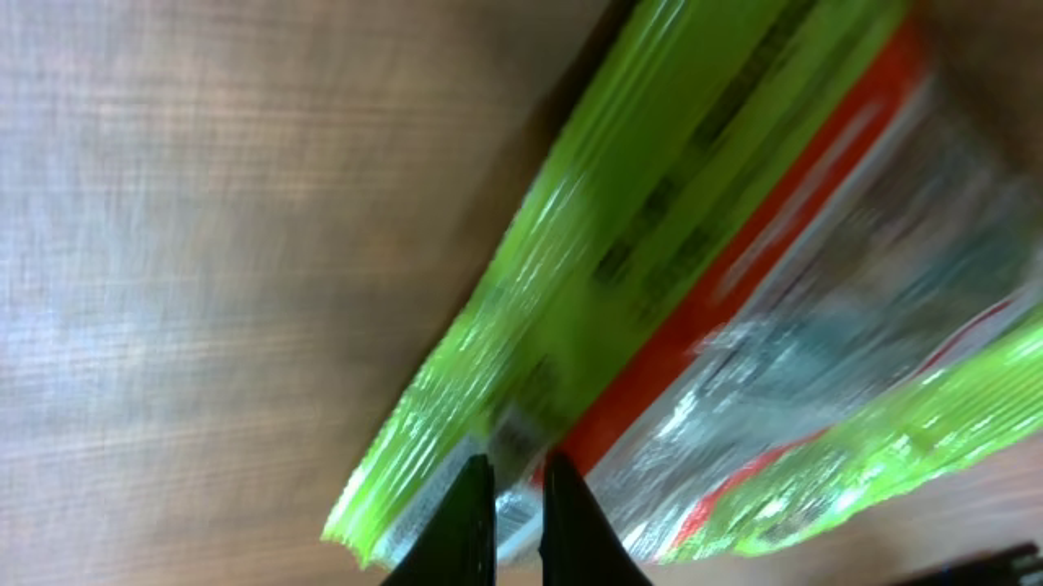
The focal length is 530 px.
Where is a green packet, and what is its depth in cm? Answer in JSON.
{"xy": [726, 78], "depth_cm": 7.3}
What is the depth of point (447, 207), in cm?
8.4
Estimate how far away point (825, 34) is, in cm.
6.9
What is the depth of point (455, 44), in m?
0.070
